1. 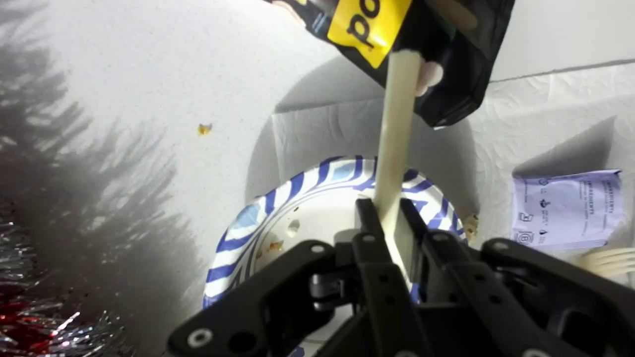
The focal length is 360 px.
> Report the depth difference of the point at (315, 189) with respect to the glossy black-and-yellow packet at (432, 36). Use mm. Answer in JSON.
{"result_mm": 41}
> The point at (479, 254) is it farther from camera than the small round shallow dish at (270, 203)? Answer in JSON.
{"result": false}
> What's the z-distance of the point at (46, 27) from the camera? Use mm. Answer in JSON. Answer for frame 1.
{"result_mm": 166}
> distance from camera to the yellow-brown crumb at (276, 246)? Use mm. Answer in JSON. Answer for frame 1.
{"result_mm": 216}
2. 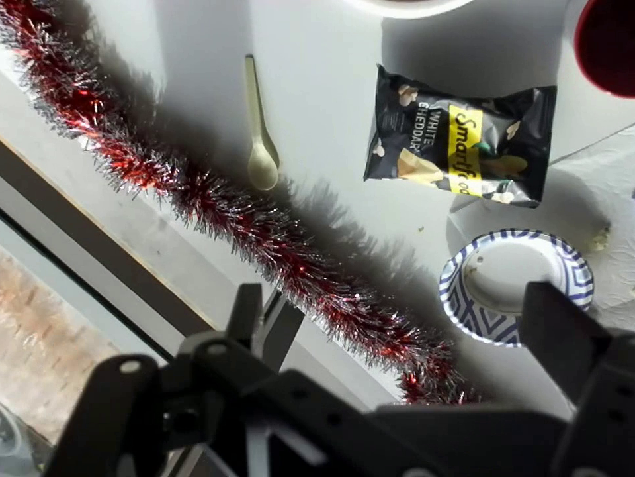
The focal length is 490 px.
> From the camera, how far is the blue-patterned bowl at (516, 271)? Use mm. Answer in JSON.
{"result_mm": 539}
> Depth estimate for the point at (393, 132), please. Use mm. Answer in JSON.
{"result_mm": 455}
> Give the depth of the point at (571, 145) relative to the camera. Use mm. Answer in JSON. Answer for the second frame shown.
{"result_mm": 466}
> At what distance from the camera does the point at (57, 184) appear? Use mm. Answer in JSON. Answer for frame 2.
{"result_mm": 666}
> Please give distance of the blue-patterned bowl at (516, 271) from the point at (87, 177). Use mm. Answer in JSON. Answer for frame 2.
{"result_mm": 550}
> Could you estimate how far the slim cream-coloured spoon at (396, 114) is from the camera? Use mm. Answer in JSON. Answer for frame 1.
{"result_mm": 143}
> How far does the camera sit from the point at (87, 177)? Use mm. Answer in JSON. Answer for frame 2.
{"result_mm": 643}
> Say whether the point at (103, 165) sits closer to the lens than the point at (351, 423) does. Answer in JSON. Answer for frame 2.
{"result": false}
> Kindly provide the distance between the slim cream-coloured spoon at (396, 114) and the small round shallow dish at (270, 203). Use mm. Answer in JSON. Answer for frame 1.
{"result_mm": 72}
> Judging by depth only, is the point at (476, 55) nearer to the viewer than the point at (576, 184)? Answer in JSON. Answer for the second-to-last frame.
{"result": true}
